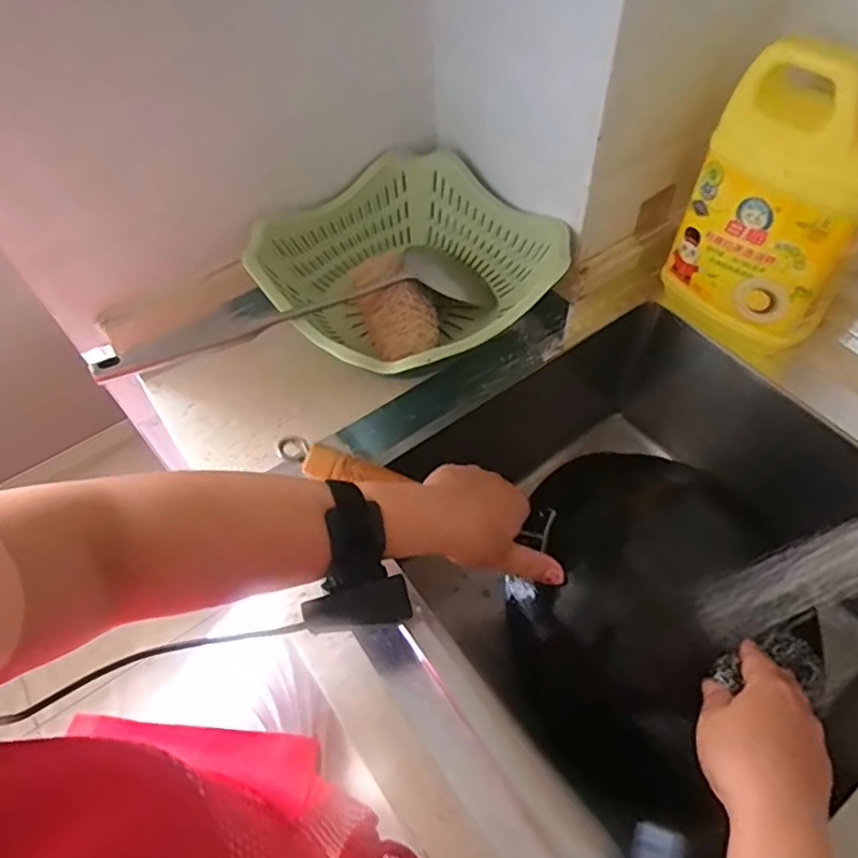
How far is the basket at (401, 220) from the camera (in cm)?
62.3
